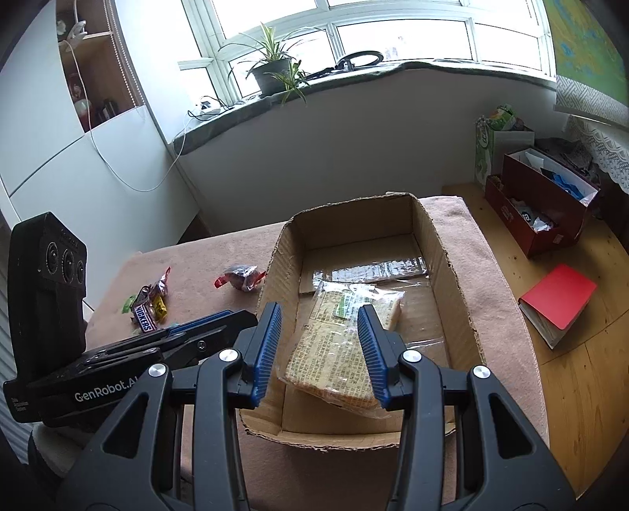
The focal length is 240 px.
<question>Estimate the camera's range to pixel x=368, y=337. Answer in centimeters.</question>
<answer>9.6</answer>
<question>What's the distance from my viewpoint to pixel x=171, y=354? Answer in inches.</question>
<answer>3.4</answer>
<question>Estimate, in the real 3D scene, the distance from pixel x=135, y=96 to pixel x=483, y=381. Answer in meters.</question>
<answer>1.054</answer>
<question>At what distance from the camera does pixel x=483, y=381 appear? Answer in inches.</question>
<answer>2.2</answer>
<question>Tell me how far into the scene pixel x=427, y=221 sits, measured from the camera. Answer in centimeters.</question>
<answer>23.6</answer>
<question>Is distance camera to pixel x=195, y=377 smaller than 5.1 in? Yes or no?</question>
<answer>yes</answer>
